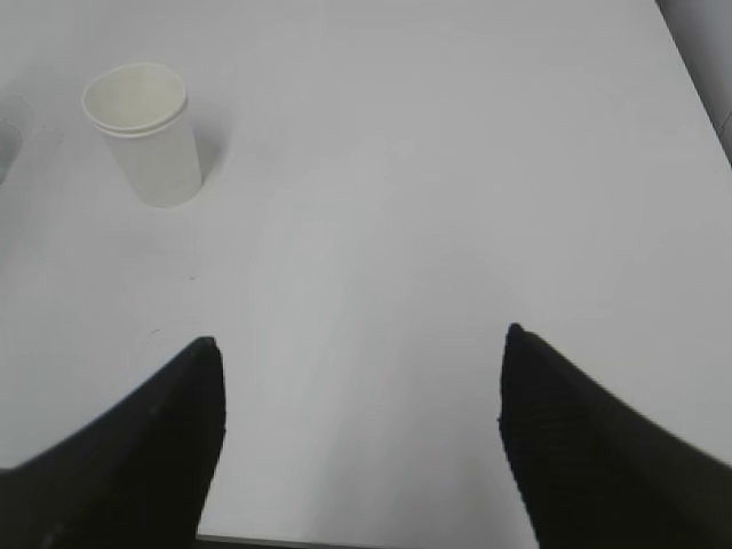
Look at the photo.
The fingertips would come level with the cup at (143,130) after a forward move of 28.5 centimeters.
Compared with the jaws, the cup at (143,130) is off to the left.
